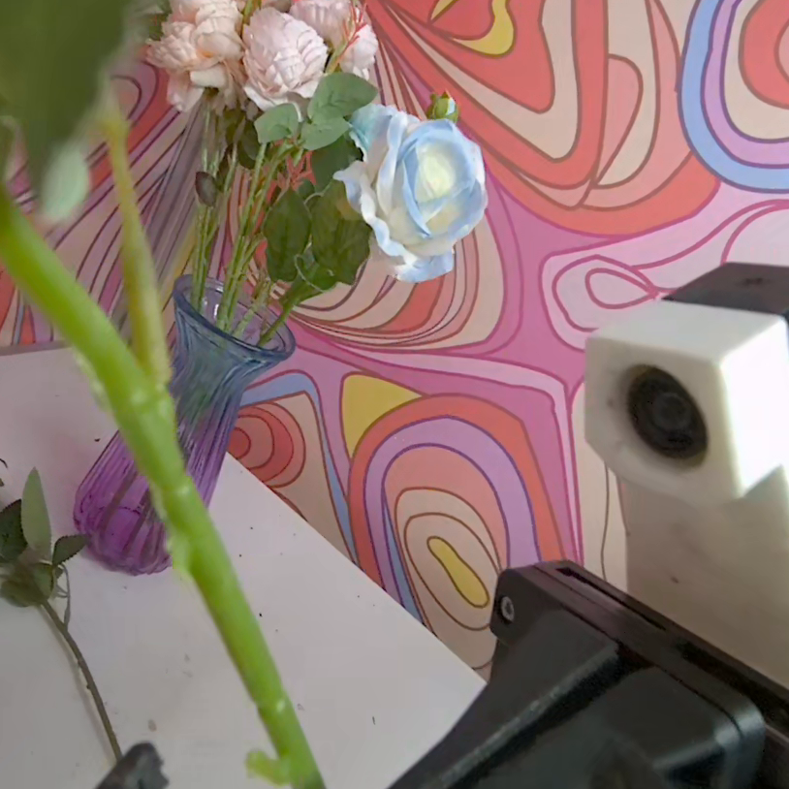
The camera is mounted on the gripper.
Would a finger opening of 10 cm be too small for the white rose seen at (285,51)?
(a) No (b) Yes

(a) No

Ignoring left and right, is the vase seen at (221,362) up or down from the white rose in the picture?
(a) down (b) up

(a) down

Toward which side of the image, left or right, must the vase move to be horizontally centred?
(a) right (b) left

(a) right

